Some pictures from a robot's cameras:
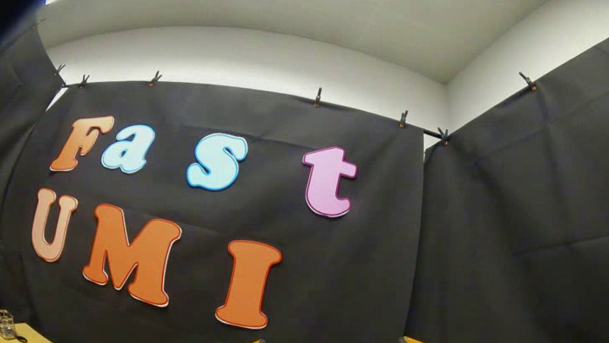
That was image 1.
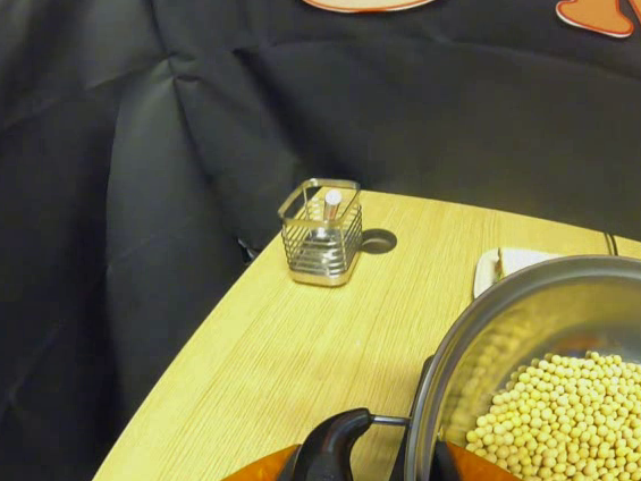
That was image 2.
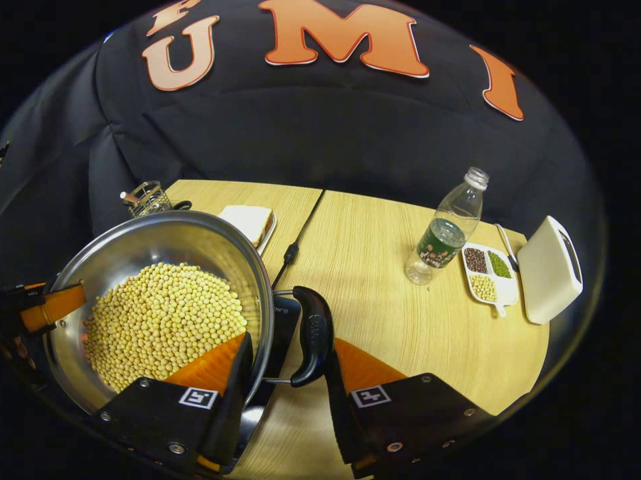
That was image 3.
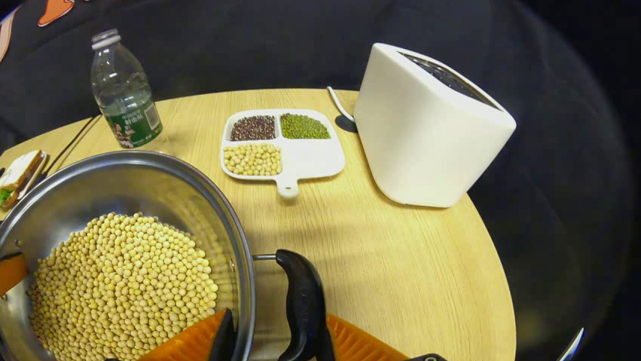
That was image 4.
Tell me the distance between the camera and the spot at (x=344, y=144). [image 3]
43.3 cm
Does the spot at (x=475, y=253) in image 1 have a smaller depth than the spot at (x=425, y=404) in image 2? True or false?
False
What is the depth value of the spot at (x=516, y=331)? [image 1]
37.2 cm
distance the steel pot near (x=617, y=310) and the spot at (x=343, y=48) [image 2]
54.3 cm
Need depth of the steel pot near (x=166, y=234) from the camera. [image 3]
18.0 cm
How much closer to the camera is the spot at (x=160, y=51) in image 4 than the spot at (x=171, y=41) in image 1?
166.3 cm
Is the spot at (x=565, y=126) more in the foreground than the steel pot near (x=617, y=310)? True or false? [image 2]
False
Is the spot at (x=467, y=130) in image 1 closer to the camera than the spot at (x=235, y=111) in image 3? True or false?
False
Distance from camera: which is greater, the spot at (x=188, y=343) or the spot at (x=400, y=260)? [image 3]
The spot at (x=400, y=260)
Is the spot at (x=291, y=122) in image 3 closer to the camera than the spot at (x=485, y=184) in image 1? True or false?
True
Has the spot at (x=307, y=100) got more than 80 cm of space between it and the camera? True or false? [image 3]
False
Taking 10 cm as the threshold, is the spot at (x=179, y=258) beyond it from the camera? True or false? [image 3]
True
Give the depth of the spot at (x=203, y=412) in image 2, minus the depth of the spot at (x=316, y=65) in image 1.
-179.1 cm
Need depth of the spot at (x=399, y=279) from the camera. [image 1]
73.7 cm
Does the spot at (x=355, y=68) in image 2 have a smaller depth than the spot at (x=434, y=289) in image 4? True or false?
False
